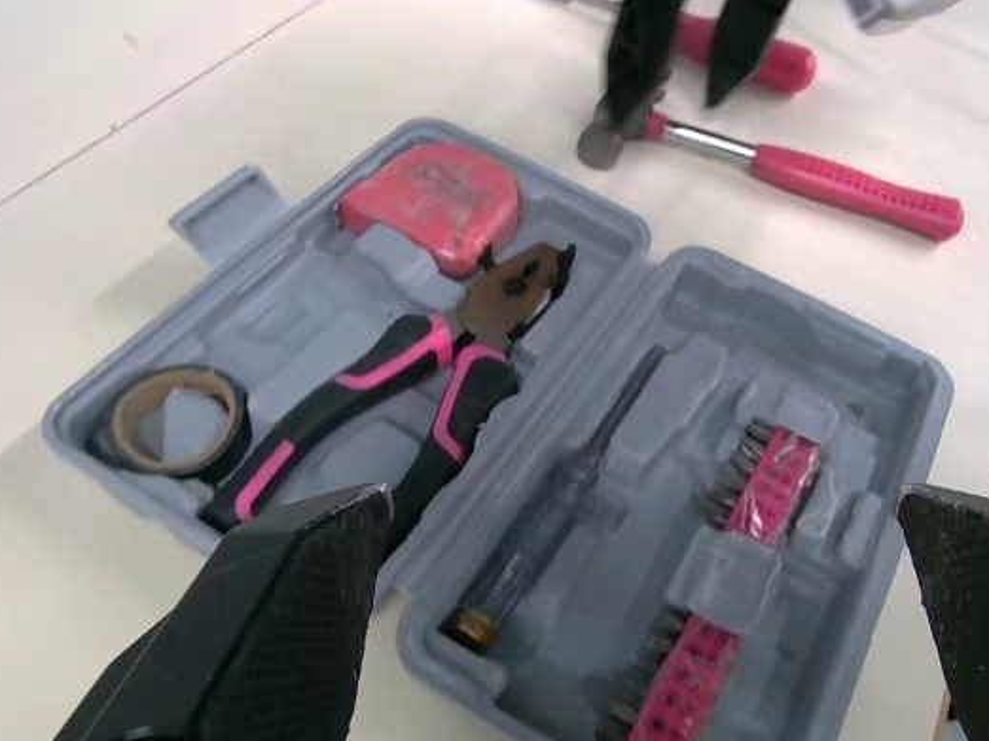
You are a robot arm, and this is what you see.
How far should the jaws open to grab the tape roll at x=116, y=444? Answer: Approximately 4.5 centimetres.
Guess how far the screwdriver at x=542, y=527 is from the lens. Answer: Approximately 23.2 centimetres.
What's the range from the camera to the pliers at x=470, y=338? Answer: Approximately 26.4 centimetres.
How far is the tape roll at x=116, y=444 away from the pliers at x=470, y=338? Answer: Approximately 11.7 centimetres.
